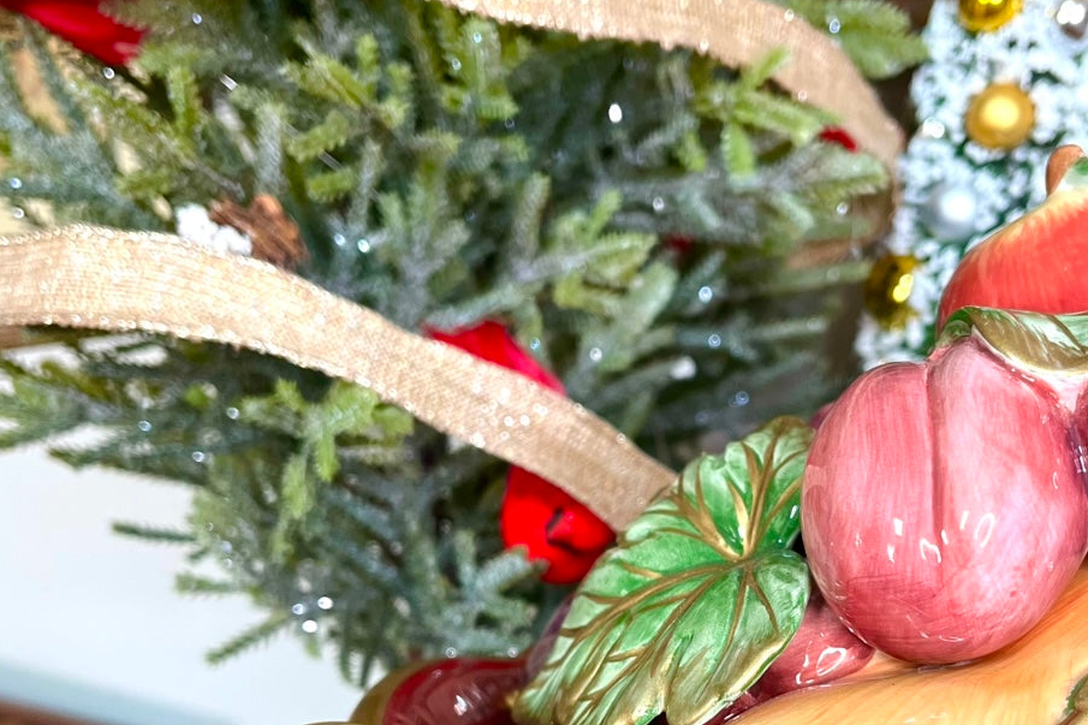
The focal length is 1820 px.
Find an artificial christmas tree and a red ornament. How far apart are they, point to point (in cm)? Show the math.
Artificial christmas tree: at (1000, 40), depth ~ 54.0 cm
Red ornament: at (529, 492), depth ~ 52.0 cm
Offset in the image plane ~ 19.3 cm
Depth offset = 54.0 - 52.0 = 2.0 cm
Straight-line distance = sqrt(offset in the image plane**2 + depth offset**2) = sqrt(19.3**2 + 2.0**2) = 19.4 cm
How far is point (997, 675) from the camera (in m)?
0.308
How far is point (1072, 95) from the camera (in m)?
0.537
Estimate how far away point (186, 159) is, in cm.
49.7
